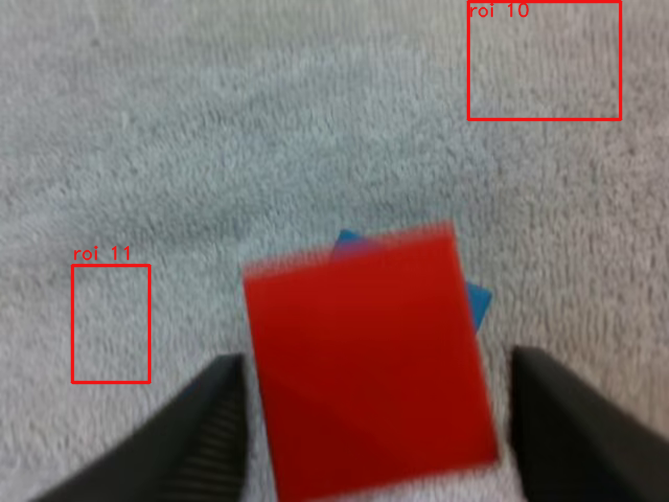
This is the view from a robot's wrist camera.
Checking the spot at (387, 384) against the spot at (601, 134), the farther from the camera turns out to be the spot at (601, 134).
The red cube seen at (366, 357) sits 11 cm from the camera.
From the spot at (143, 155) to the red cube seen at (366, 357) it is 11 cm.
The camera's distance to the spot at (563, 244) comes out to 18 cm.
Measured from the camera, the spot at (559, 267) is 18 cm away.
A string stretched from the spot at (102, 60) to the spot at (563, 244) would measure 15 cm.
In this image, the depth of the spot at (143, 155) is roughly 19 cm.
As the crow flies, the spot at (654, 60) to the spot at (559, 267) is 7 cm.
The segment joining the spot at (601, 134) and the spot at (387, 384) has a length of 12 cm.
